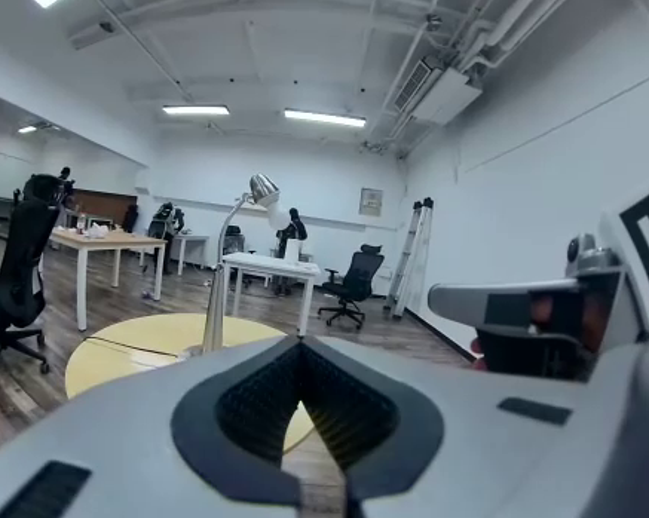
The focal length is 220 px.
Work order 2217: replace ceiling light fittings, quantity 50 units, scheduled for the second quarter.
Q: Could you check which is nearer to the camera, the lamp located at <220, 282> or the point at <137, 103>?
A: The lamp located at <220, 282>.
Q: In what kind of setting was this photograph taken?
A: An indoor office or workshop space
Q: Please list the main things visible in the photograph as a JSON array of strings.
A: ["gripper", "desk lamp", "round yellow table", "white table", "wooden-topped table", "office chairs", "ladder", "ceiling lights", "ceiling pipes"]
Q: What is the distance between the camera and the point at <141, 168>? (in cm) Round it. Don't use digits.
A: Four hundred thirteen centimetres.
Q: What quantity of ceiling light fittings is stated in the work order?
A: 50 units
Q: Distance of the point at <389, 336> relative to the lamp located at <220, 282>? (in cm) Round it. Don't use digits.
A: Two hundred seventy-six centimetres.
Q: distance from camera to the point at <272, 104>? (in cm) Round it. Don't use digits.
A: Three hundred forty-one centimetres.
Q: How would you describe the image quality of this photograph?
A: The image is somewhat soft and shows wide-angle distortion.
